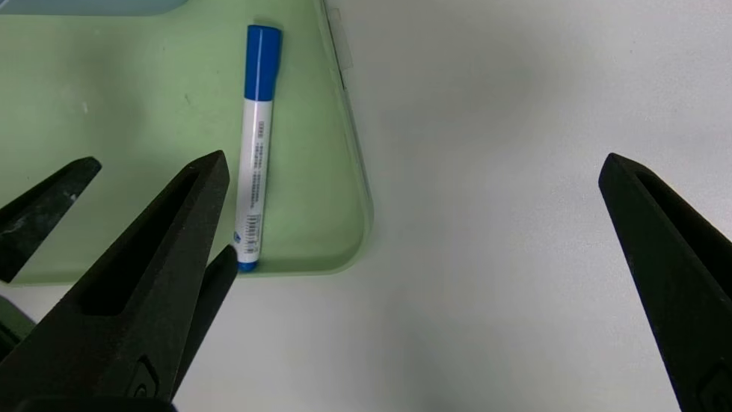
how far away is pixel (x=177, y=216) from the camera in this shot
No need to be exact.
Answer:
4 inches
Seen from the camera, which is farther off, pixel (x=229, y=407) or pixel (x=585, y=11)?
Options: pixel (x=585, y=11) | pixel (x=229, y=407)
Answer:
pixel (x=229, y=407)
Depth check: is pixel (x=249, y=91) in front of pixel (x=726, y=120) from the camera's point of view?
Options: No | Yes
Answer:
No
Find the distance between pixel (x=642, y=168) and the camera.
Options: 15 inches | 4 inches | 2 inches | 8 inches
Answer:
4 inches
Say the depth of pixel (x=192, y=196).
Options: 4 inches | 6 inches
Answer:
4 inches
